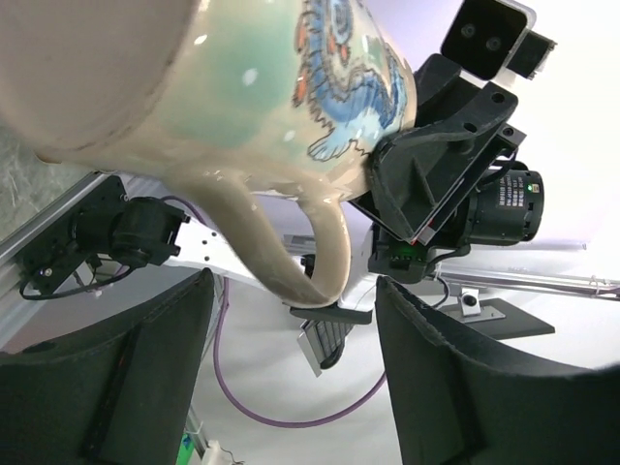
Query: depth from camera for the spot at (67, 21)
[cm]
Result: Its depth is about 6.9 cm.
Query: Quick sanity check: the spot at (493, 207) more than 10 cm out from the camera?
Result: yes
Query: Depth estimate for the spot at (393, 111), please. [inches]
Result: About 5.6 in.
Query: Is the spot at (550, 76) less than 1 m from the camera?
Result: yes
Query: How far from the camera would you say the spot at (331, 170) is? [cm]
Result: Depth: 13.4 cm.
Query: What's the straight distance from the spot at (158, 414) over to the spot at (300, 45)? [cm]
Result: About 9.6 cm, straight-line.
